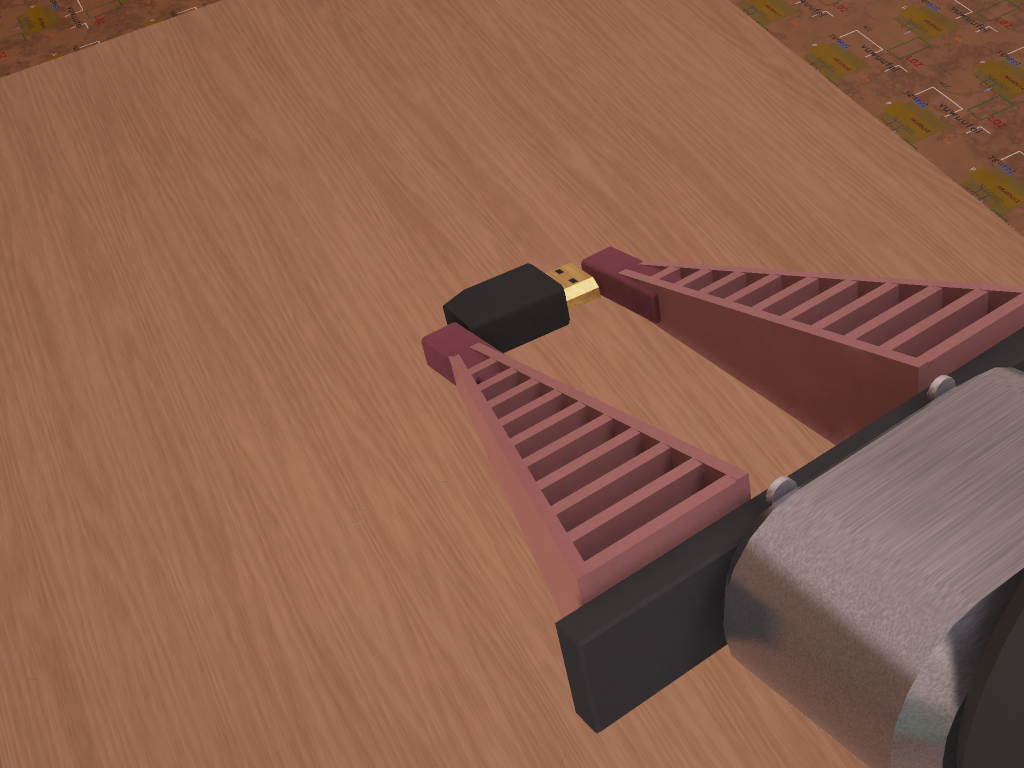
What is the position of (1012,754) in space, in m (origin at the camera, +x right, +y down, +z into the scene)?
(0.055, 0.041, 0.123)

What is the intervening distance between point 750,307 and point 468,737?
0.38 m

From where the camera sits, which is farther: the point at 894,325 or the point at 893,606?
the point at 894,325

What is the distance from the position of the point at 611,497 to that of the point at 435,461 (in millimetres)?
472

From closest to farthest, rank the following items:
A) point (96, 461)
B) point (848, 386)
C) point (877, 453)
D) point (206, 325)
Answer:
point (877, 453) < point (848, 386) < point (96, 461) < point (206, 325)

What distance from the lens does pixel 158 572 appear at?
61.0 centimetres

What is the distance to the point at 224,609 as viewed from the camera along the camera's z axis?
0.59 metres

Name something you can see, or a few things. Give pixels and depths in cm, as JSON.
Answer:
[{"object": "plug", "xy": [521, 304], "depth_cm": 23.8}]

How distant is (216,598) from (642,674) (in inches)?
18.83

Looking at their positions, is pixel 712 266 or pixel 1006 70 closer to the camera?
pixel 712 266

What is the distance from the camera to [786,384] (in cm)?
20.9

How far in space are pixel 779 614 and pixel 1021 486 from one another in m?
0.04

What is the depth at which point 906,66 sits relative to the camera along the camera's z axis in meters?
1.99

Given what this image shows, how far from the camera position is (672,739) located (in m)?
0.53

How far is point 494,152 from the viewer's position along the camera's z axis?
0.81 m

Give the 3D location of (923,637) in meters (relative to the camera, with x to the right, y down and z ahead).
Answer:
(0.049, 0.030, 0.132)

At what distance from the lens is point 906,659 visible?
0.434 ft

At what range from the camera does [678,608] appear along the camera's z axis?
0.515ft
